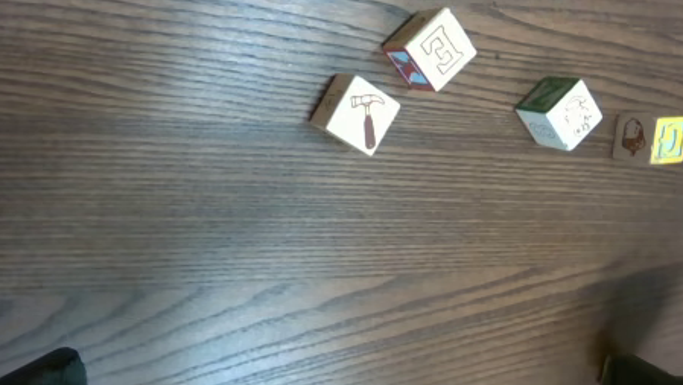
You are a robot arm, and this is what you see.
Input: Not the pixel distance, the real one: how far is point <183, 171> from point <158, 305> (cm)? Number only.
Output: 7.5
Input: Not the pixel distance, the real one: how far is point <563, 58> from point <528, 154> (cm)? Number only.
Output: 6.3
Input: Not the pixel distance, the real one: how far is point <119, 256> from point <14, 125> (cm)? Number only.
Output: 7.8
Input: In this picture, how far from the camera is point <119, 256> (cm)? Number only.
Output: 25.1
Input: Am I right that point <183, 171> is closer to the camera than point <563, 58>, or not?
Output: yes
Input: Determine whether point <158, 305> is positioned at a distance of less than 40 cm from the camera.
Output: yes
